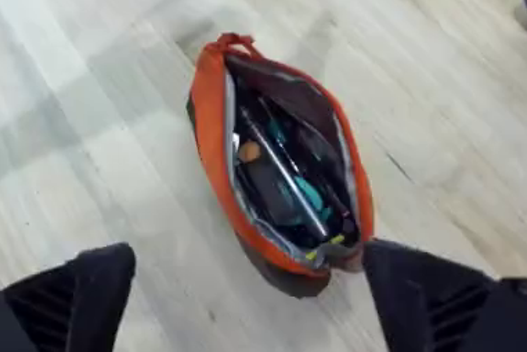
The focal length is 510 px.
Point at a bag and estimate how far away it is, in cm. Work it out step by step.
Pixel: (246, 85)
Edges: (221, 36), (336, 266)
Span in the image = sqrt((336 - 221)^2 + (266 - 36)^2) = 257 px
Physical span: about 21.8 cm
Depth = focal length * physical span / span in the image = 510 * 21.8 / 257 = 43.3 cm
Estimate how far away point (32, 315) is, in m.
0.137
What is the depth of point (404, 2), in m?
0.527
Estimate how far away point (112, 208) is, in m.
0.465
